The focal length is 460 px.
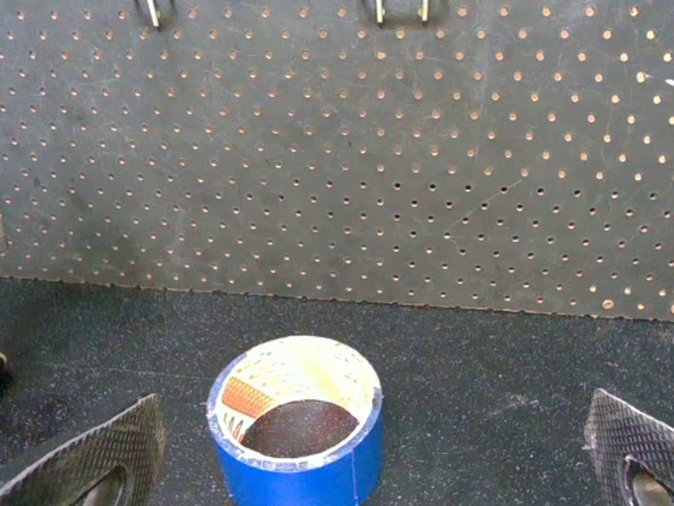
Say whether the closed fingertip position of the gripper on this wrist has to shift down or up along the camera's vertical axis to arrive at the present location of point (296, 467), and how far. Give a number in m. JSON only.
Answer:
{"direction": "down", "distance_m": 0.066}

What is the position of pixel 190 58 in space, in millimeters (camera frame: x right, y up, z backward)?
(-101, 135, -328)

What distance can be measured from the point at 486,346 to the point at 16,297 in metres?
0.41

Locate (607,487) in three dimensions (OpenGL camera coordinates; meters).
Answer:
(0.053, -0.046, -0.086)

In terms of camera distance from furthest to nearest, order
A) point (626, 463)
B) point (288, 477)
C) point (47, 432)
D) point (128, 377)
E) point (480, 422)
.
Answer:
point (128, 377) > point (47, 432) > point (480, 422) > point (288, 477) > point (626, 463)

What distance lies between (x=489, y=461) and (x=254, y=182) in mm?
251

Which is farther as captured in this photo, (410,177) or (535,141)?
(410,177)

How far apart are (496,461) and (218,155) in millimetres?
281

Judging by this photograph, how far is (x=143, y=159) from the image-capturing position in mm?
371

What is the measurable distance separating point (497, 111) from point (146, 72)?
248 mm

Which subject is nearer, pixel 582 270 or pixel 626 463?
pixel 626 463

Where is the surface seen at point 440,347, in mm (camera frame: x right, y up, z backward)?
(76, -70, -331)

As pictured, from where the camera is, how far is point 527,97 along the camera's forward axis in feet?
0.95

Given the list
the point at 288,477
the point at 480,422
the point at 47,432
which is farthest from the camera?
the point at 47,432

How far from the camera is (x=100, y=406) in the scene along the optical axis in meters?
0.31

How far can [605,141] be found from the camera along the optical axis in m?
0.29

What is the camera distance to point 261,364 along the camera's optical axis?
273 millimetres

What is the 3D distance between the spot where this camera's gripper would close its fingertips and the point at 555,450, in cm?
20.8

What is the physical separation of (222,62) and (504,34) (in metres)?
0.19

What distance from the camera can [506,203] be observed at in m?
0.32

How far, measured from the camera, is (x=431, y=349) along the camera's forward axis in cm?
33.1

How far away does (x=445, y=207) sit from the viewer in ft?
1.10

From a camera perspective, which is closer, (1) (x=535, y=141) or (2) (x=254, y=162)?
(1) (x=535, y=141)

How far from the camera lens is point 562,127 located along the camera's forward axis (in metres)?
0.29

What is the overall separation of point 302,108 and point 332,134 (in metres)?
0.03

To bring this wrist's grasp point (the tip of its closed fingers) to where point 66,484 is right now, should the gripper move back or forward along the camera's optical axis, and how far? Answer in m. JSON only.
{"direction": "back", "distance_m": 0.027}

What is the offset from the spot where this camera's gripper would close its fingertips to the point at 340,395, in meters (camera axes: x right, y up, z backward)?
(-0.006, -0.058, -0.190)
